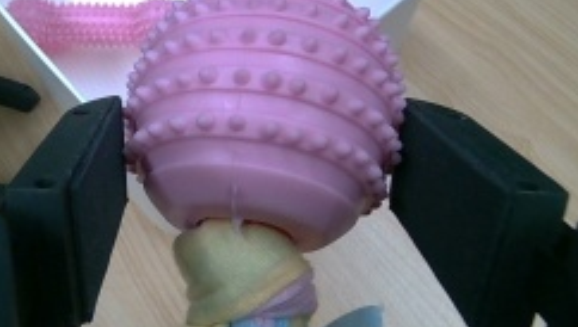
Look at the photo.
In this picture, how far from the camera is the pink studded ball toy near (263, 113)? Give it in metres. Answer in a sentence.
Relative to the camera, the pink studded ball toy near (263, 113) sits at a depth of 0.083 m.
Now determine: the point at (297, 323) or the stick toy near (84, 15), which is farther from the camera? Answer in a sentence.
Between the point at (297, 323) and the stick toy near (84, 15), the object deeper in the scene is the stick toy near (84, 15).
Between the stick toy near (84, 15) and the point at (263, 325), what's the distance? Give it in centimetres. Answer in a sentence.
A string stretched from the stick toy near (84, 15) to the point at (263, 325) would measure 29.5 cm.
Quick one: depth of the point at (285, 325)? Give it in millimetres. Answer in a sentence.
The z-distance from the camera to the point at (285, 325) is 86 mm.
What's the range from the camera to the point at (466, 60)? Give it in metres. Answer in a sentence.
In camera coordinates, the point at (466, 60) has a depth of 0.386 m.
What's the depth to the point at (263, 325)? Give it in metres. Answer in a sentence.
Along the camera's viewing axis, the point at (263, 325) is 0.085 m out.
